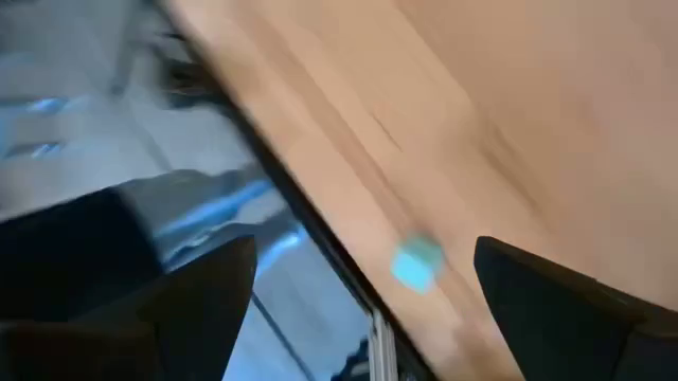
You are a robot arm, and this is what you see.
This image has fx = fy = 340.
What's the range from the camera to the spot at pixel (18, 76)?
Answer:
The spot at pixel (18, 76) sits about 224.3cm away.
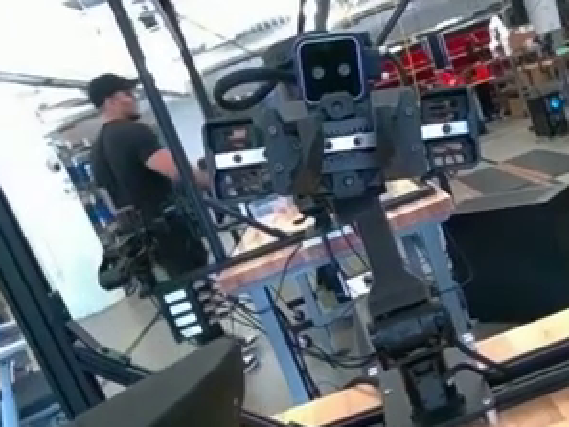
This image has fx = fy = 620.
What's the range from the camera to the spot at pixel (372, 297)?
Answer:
The spot at pixel (372, 297) sits about 66.7cm away.
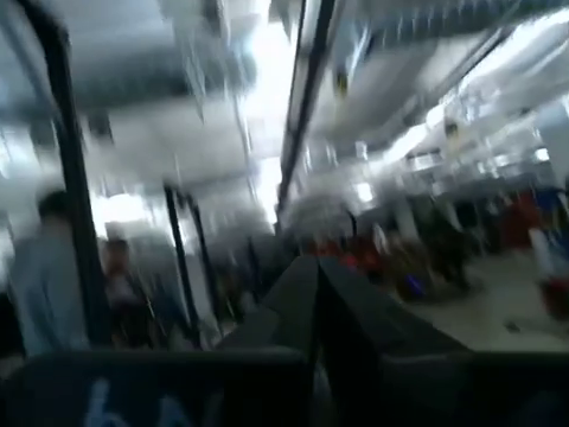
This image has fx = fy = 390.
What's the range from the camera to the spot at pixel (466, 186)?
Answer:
The spot at pixel (466, 186) sits about 460.8cm away.
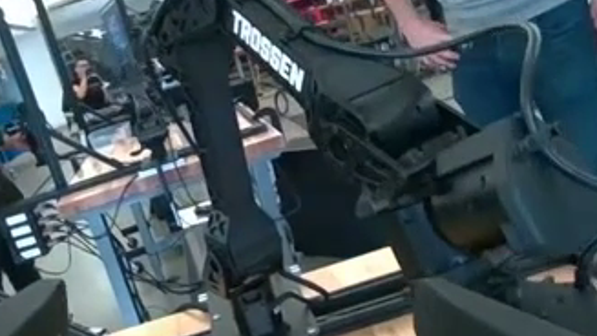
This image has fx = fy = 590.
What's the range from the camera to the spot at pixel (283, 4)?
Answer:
The spot at pixel (283, 4) sits about 48.2cm away.
